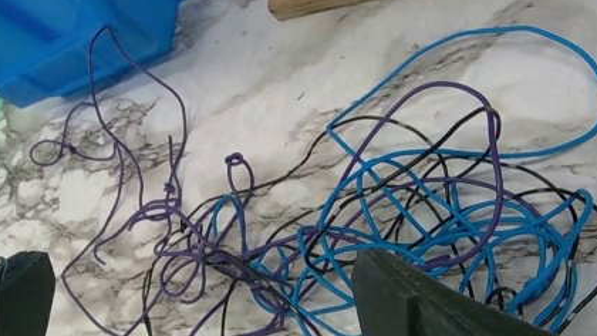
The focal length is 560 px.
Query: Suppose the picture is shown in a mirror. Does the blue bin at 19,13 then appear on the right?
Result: yes
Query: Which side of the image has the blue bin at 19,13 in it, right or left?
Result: left
